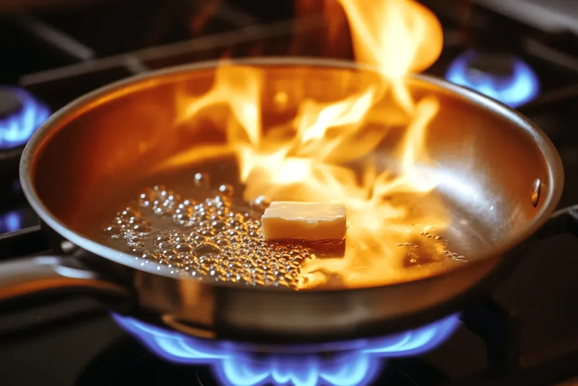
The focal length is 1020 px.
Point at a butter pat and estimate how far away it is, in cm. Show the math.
Pixel: (304, 221)
Edge pixels: (261, 220), (345, 222)
Size in pixels = √((345 - 261)² + (222 - 220)²) = 84 px
Actual size ≈ 4.5 cm
Distance = focal length × actual size / size in pixels = 1020 × 4.5 / 84 = 54.6 cm
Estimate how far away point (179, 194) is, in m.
0.61
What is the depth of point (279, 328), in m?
0.45
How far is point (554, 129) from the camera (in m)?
0.71
